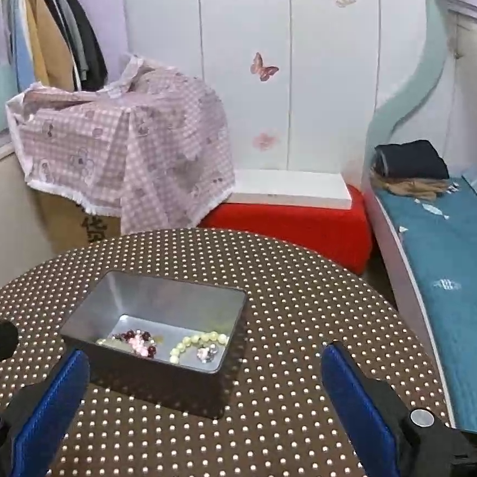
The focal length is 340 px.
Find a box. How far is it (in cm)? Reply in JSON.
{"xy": [123, 301], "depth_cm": 35.8}
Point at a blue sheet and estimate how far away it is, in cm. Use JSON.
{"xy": [476, 304], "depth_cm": 68.6}
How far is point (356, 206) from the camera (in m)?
1.32
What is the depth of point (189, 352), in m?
0.33
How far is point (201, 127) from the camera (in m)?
1.22
